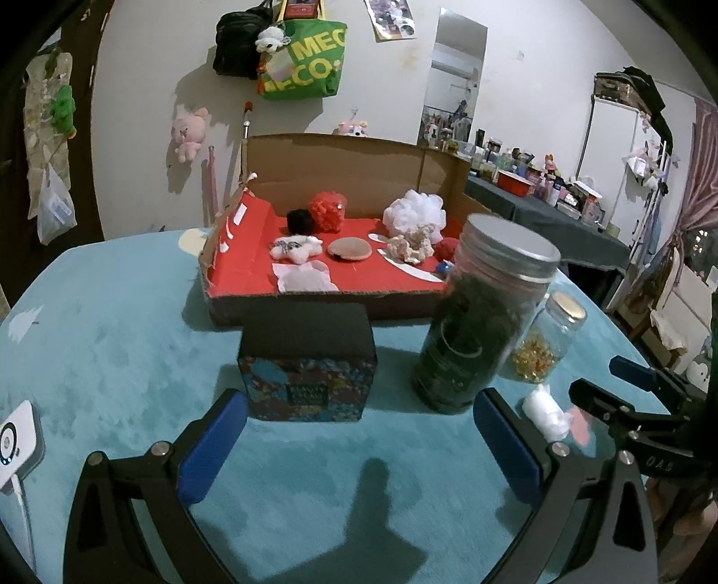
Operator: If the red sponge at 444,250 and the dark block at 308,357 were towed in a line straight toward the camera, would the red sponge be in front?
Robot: No.
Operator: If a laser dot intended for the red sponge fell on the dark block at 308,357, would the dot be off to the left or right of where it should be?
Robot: Left.
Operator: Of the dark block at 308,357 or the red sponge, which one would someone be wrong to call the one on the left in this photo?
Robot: The red sponge.
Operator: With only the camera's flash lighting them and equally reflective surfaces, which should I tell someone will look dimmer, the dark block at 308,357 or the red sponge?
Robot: The red sponge.
